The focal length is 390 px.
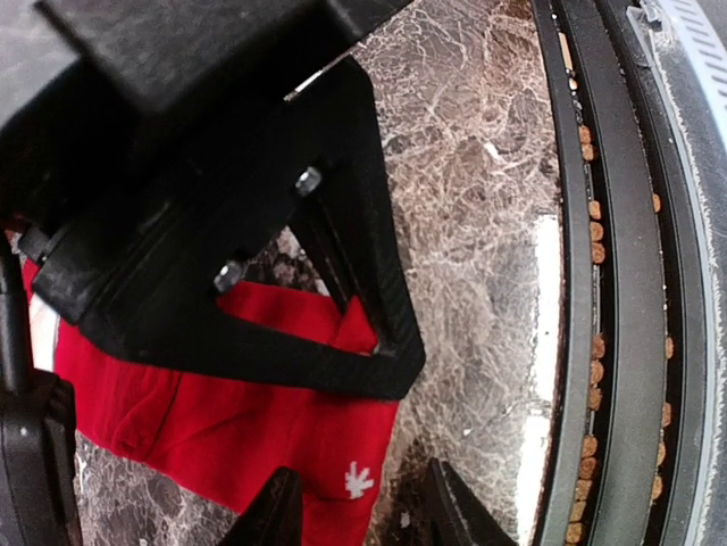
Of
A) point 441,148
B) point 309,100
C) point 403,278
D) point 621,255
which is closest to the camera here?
point 309,100

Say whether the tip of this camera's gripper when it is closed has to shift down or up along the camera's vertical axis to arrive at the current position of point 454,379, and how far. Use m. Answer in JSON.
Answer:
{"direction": "up", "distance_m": 0.019}

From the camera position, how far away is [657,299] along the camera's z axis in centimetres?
10.8

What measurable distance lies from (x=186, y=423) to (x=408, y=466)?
0.256 ft

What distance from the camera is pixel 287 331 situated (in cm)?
12.5

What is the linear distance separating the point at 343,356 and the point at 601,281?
0.326 ft

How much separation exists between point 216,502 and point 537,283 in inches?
5.16

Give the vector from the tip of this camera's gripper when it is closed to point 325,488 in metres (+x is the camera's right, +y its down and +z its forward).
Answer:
(-0.010, 0.005, 0.002)

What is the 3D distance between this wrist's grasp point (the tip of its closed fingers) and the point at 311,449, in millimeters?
16

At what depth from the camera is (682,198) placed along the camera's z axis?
115 mm

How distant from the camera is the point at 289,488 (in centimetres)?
7.7

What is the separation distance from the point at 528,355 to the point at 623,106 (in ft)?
0.39

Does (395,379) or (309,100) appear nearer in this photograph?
(309,100)

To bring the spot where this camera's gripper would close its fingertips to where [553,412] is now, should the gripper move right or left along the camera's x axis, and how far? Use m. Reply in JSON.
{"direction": "right", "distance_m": 0.060}

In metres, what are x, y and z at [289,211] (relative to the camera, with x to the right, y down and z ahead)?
(-0.011, -0.011, 0.064)

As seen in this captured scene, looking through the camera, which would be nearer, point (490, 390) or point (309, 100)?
point (309, 100)

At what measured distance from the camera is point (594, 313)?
4.52 inches

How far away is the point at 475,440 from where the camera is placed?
0.354 ft

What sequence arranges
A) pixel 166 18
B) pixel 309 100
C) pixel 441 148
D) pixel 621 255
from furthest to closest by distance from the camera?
pixel 441 148
pixel 621 255
pixel 309 100
pixel 166 18

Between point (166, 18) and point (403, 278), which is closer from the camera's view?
point (166, 18)

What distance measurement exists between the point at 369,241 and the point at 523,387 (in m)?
0.07

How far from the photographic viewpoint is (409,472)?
4.28 inches

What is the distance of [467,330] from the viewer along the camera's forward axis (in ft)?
0.39

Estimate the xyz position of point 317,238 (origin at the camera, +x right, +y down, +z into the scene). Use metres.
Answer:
(-0.009, -0.009, 0.094)

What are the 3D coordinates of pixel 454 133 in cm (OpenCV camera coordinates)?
(4.0, -5.6, 14.4)

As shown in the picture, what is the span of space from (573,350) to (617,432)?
3.2cm

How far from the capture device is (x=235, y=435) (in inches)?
4.69
